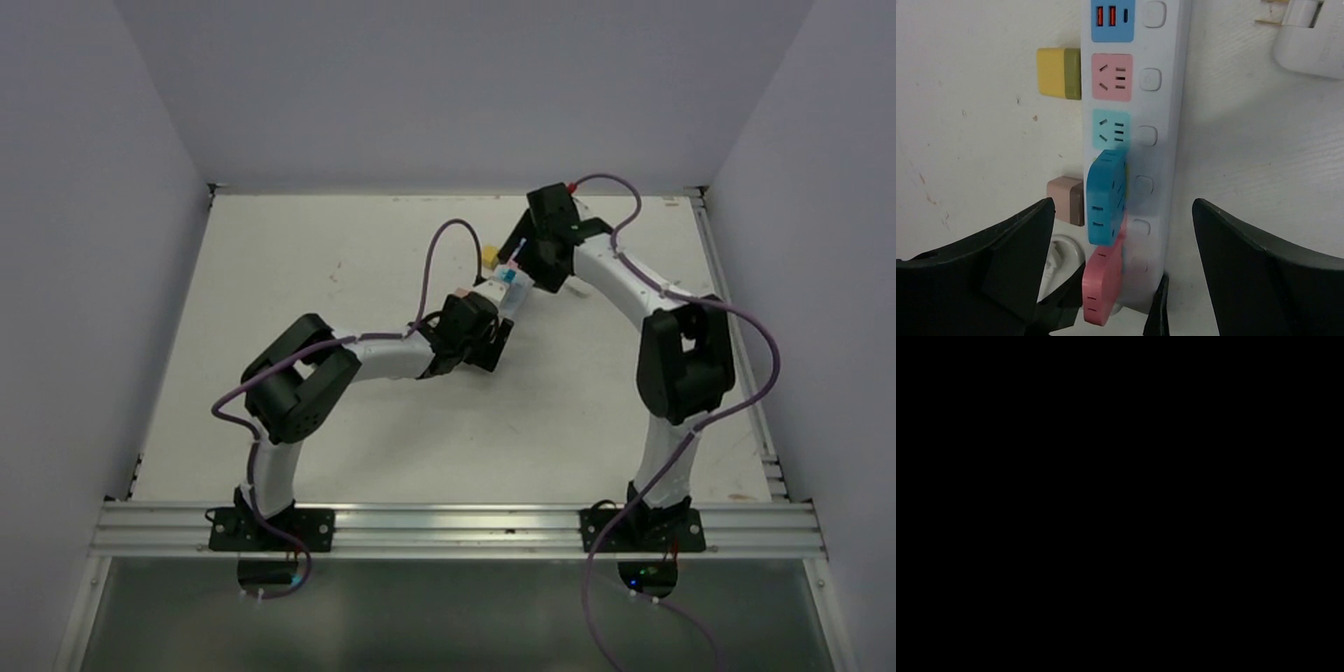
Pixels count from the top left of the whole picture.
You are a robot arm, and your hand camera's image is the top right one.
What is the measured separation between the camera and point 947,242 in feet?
1.473

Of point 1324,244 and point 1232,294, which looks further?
point 1324,244

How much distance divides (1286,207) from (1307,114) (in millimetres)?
74

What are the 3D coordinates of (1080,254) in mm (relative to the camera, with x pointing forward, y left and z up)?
(332, 54, -100)

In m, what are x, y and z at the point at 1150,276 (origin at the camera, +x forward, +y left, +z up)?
(0.264, -0.024, -0.100)

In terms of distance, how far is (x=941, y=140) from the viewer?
0.364 m

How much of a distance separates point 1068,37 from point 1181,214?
0.628 feet

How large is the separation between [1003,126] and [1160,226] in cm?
20.9

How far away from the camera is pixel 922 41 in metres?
0.316

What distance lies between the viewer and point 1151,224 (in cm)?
24.2

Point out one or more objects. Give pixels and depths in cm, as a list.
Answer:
- yellow cube (1058, 73): 22.8 cm
- pink plug (1103, 284): 21.5 cm
- white plug (1309, 36): 17.4 cm
- blue plug (1106, 192): 18.6 cm
- pinkish-brown cube (1065, 199): 28.0 cm
- long white power strip (1170, 105): 20.0 cm

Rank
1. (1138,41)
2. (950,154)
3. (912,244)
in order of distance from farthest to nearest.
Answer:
(912,244)
(950,154)
(1138,41)

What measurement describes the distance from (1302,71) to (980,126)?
1.064ft

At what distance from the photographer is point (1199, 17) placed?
198 millimetres

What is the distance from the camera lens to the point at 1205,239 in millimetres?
126

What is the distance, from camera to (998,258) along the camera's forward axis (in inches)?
3.31

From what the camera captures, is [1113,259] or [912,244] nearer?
[1113,259]

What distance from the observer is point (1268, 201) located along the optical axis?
0.223 metres
